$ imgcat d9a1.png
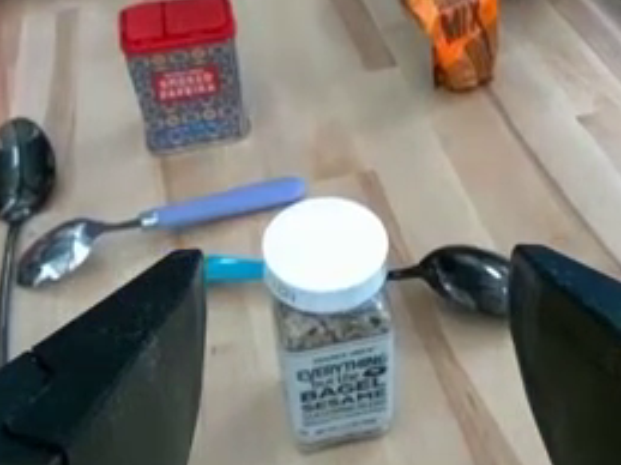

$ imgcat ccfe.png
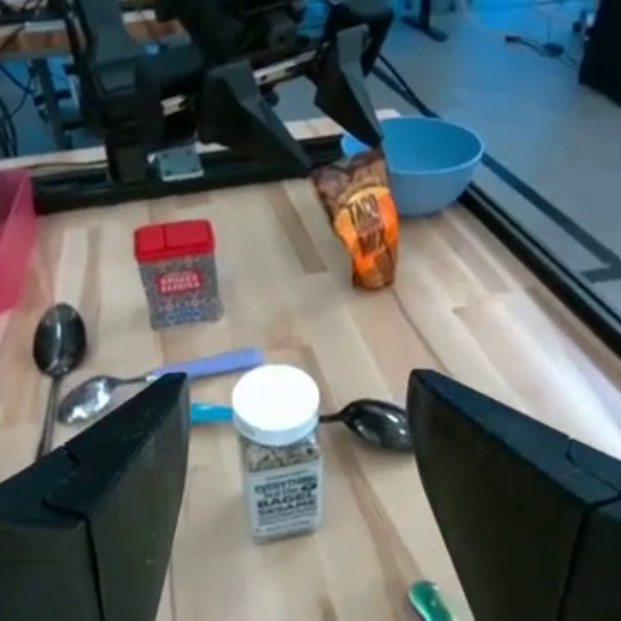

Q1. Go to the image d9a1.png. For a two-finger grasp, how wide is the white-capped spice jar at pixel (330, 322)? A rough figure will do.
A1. approx. 41 mm

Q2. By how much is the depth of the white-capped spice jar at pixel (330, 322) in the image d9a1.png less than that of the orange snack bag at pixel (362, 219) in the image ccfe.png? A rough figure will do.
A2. 221 mm

